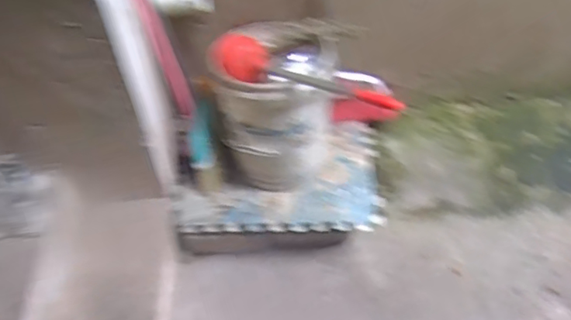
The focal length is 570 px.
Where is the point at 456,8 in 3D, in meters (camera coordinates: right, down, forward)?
(0.503, -0.448, 1.676)

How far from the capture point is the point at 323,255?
1.638m

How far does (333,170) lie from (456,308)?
0.487 m

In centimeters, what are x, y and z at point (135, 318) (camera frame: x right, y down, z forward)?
(-38.7, 40.8, 146.7)

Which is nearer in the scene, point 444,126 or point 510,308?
point 510,308

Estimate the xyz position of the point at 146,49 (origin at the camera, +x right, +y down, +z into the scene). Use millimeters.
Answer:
(-337, -268, 1376)

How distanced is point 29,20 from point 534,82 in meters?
1.430

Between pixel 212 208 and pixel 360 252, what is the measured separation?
0.439 m

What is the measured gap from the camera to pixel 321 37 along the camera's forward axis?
4.791ft

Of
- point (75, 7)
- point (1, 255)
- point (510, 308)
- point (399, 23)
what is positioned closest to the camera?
point (75, 7)

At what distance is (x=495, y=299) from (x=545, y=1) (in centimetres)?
82.9

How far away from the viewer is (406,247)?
1639 millimetres

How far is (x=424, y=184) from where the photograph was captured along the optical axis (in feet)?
5.763

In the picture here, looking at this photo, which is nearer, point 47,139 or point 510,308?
point 47,139

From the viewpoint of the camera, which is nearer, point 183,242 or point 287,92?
point 287,92

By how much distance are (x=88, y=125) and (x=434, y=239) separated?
100.0 centimetres

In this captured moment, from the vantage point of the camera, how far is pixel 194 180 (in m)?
1.593

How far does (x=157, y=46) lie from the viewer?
1.423 m

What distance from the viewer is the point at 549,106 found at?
1.798m

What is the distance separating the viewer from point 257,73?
1.409 metres

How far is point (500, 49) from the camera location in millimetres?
1718

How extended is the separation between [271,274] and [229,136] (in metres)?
0.428

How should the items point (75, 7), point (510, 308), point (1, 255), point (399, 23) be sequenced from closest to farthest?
point (75, 7) < point (1, 255) < point (510, 308) < point (399, 23)
